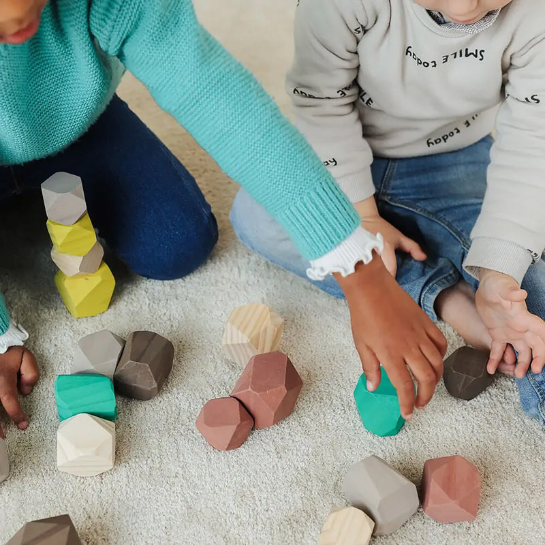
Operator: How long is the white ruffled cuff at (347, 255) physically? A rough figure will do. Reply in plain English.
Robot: The longest visible dimension of the white ruffled cuff at (347, 255) is 6 centimetres.
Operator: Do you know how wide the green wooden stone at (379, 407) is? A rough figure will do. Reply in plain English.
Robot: The breadth of the green wooden stone at (379, 407) is about 3 centimetres.
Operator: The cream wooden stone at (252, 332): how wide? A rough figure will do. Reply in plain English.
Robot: In reality, the cream wooden stone at (252, 332) is 5 centimetres wide.
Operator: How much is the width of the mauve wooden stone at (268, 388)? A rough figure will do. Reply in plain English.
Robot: To fit around the mauve wooden stone at (268, 388), the fingers should spread 5 centimetres.
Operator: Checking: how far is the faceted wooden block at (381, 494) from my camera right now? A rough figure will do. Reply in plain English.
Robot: The faceted wooden block at (381, 494) is at a depth of 79 centimetres.
